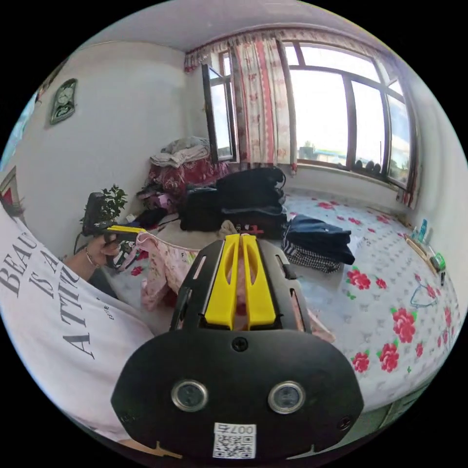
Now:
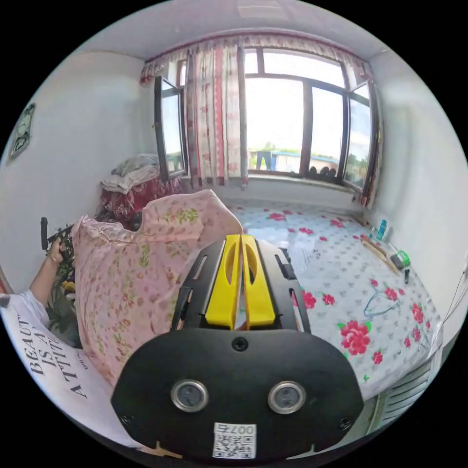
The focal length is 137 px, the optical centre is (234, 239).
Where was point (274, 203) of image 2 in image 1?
[321, 193]
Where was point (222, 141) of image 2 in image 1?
[271, 127]
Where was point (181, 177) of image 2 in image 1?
[229, 162]
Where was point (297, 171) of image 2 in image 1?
[343, 163]
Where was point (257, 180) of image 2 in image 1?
[305, 168]
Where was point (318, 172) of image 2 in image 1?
[364, 166]
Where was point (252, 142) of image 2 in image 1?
[300, 131]
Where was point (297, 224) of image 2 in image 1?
[345, 214]
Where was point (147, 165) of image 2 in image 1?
[198, 145]
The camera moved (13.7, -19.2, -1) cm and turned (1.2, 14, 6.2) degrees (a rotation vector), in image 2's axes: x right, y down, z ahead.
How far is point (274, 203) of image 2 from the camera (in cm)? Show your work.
Same point in image 1: (321, 193)
Lens distortion: too large to triangulate
Depth by eye ≈ 190.5 cm
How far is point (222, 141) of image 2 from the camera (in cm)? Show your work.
Same point in image 1: (271, 127)
Lens distortion: too large to triangulate
Depth by eye ≈ 157.9 cm
